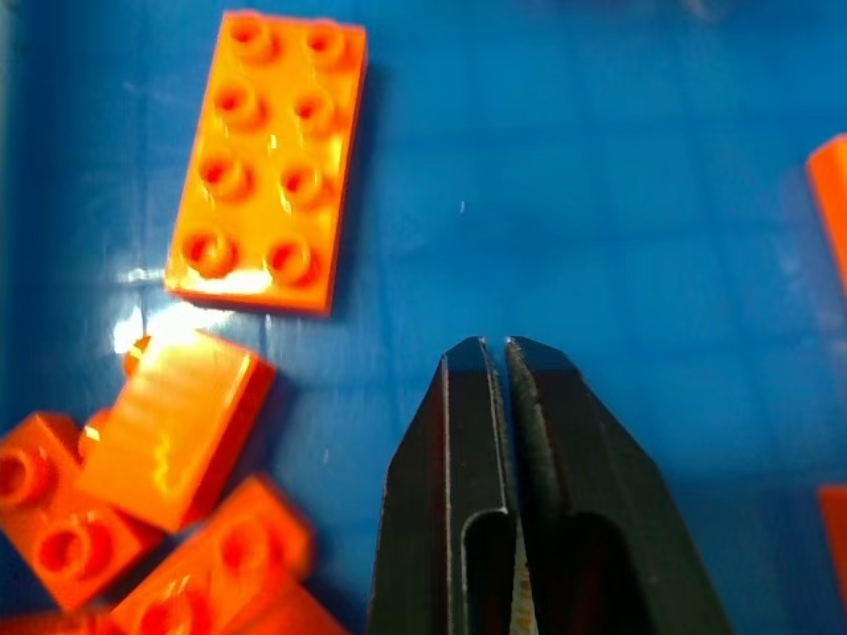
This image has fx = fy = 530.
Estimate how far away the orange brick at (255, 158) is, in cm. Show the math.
Actual size ≈ 3.0 cm
Endpoints: (194, 150), (347, 172)
Size in pixels = √((347 - 194)² + (172 - 150)²) = 155 px
Depth = focal length · actual size / size in pixels = 530 · 3.0 / 155 = 10.3 cm
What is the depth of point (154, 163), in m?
0.113
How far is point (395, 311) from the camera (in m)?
0.110
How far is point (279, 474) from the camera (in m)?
0.101
